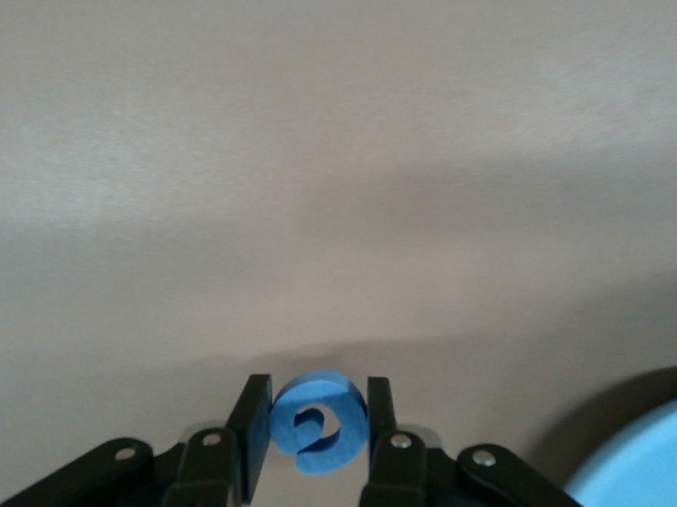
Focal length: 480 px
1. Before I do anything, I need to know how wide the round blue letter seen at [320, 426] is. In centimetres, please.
About 3.1 centimetres across.
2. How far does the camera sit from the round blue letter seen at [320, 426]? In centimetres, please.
The round blue letter seen at [320, 426] sits about 14.6 centimetres away.
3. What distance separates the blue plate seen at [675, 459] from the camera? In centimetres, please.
I'd estimate 18.7 centimetres.
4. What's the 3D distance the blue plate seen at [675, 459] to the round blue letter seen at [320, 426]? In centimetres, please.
Close to 14.8 centimetres.
